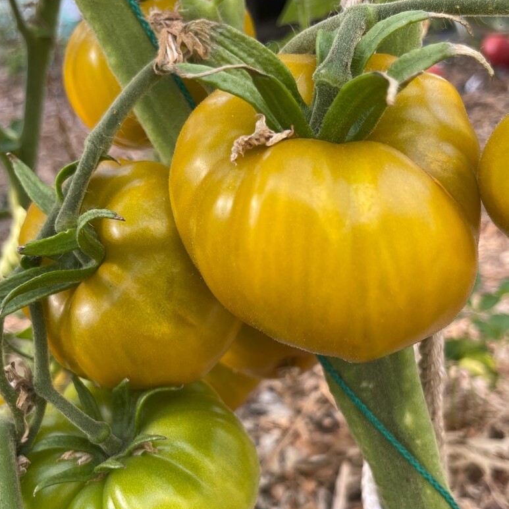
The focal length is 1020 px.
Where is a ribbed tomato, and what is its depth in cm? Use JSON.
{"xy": [334, 220], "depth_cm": 26.1}
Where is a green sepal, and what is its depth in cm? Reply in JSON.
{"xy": [254, 93], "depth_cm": 27.4}
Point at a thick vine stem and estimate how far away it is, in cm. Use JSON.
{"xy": [421, 503], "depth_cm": 34.6}
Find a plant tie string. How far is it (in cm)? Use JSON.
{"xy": [401, 450], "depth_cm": 34.3}
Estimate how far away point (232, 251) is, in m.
0.272
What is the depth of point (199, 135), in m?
0.287
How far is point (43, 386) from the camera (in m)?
0.326
